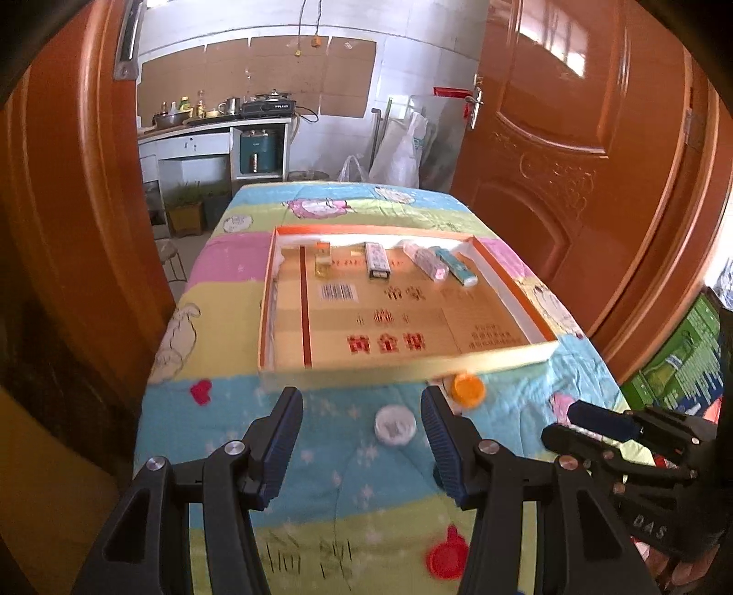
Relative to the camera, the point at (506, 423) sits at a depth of 21.6 cm.
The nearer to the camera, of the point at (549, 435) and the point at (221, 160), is the point at (549, 435).
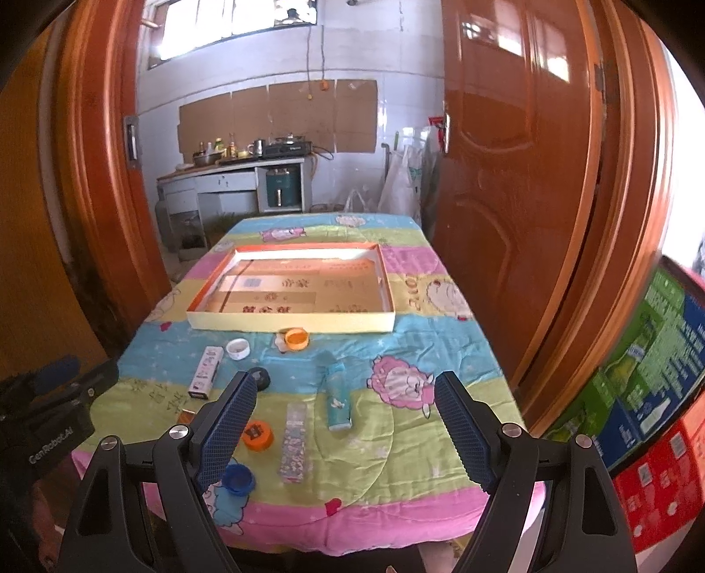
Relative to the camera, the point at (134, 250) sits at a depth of 34.6 cm.
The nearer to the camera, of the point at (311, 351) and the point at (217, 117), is the point at (311, 351).
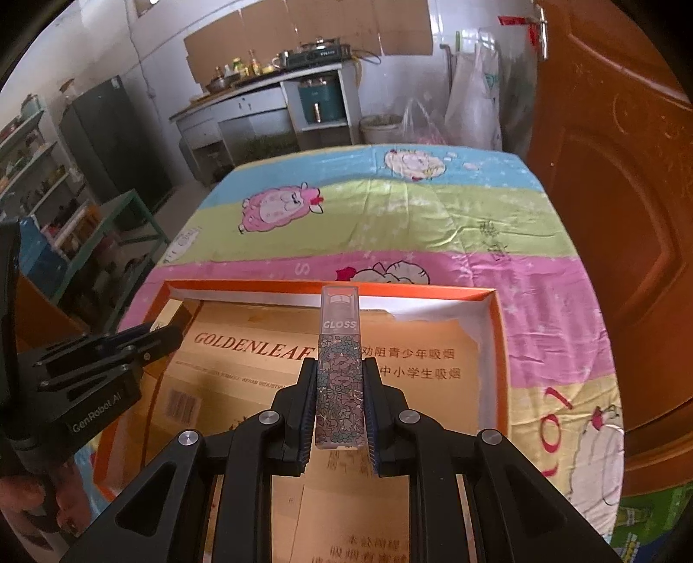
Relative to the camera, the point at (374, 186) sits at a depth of 31.5 cm.
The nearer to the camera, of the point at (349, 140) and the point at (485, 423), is the point at (485, 423).
